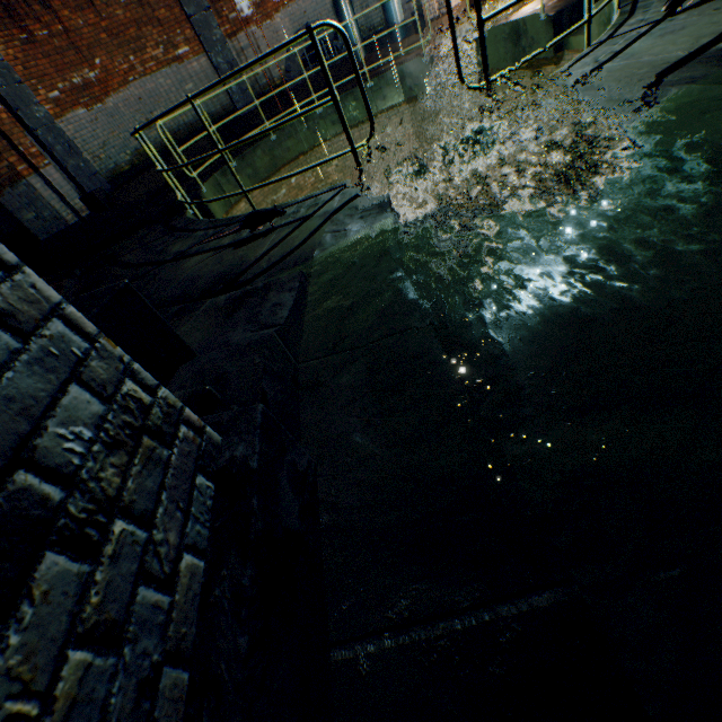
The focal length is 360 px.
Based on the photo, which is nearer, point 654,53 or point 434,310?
point 434,310

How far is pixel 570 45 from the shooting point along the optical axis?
21.7ft

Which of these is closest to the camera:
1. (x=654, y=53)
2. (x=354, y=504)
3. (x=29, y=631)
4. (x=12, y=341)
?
(x=29, y=631)

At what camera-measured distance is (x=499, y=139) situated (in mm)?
3395

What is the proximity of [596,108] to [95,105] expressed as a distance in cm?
1139

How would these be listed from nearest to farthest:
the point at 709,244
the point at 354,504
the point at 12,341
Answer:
the point at 12,341, the point at 354,504, the point at 709,244

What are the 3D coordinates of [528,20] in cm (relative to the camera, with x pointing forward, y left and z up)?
(688, -319, 648)

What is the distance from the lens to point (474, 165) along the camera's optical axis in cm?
1014

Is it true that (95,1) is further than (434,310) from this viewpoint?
Yes

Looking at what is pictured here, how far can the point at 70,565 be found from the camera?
0.57 metres

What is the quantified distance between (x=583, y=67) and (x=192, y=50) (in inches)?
447

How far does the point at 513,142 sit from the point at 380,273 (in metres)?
2.06

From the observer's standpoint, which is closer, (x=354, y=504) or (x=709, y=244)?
(x=354, y=504)

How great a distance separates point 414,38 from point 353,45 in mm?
1825

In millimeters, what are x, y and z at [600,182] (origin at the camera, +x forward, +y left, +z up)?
(2377, -1578, 1177)

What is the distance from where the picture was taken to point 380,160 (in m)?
10.6

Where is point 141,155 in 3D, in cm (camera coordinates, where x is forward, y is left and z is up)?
(997, 606, 569)

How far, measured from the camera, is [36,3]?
26.2 ft

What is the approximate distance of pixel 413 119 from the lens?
9.87 meters

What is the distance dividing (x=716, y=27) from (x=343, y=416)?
438 cm

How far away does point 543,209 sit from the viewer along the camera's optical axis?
2412 mm

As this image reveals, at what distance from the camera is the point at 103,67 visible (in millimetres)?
9070

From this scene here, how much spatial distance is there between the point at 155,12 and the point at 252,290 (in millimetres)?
12108
